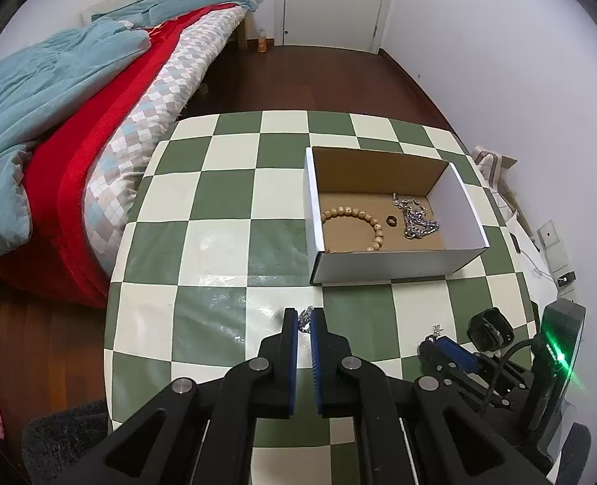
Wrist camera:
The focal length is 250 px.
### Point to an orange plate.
Not in this picture.

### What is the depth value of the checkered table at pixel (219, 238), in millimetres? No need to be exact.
265

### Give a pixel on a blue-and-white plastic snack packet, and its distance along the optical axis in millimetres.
No blue-and-white plastic snack packet in this image.

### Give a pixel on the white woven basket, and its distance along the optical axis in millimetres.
Can't see any white woven basket.

